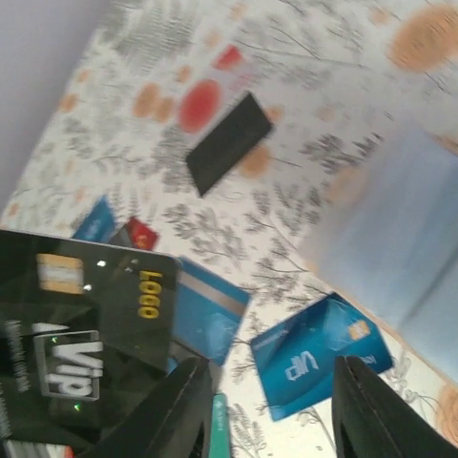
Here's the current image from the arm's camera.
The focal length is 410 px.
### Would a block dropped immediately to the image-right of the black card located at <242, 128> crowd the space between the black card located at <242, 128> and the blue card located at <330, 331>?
yes

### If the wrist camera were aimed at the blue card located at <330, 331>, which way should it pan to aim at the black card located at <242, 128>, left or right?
left

